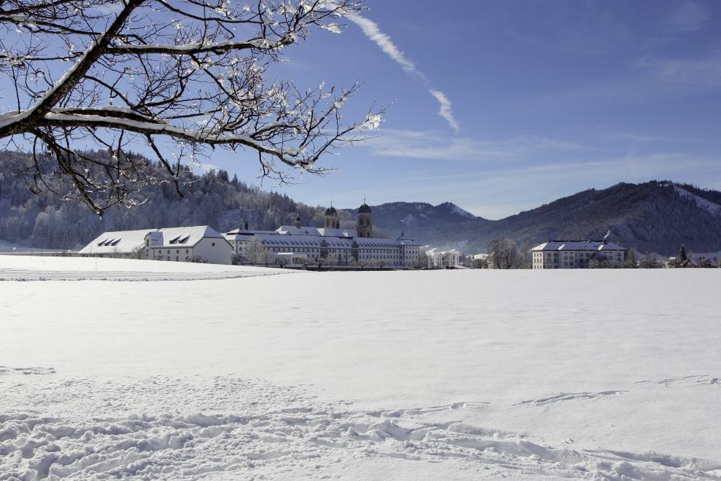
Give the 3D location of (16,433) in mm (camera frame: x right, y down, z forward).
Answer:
(-3094, 1732, 4755)

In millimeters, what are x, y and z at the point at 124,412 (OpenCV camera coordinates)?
(-2360, 1713, 5257)

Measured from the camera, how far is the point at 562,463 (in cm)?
397

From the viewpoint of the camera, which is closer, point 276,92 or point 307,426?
point 307,426

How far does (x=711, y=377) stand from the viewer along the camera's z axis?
6.25m

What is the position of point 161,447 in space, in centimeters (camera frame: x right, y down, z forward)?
(-170, 176, 449)

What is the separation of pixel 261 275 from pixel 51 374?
35027mm

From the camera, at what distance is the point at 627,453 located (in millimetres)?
4060

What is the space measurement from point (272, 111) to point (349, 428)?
378 centimetres

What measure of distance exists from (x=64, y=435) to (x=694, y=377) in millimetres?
6896

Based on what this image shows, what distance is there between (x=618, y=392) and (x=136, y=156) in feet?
26.9

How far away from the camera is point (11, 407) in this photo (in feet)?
17.7

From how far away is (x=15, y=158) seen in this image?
848 cm

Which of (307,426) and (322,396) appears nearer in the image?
(307,426)

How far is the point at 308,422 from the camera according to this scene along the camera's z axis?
4.94 metres

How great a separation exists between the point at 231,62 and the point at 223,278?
109 ft

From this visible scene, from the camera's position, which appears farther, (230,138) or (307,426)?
(230,138)

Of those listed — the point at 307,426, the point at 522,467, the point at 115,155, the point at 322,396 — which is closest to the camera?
the point at 522,467

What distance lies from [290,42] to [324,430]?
4200 mm

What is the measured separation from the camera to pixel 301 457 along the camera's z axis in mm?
4203

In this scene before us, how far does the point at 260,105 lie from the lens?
6.37 m

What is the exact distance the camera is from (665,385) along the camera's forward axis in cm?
592

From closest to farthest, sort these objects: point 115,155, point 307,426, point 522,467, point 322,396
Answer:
point 522,467 → point 307,426 → point 322,396 → point 115,155
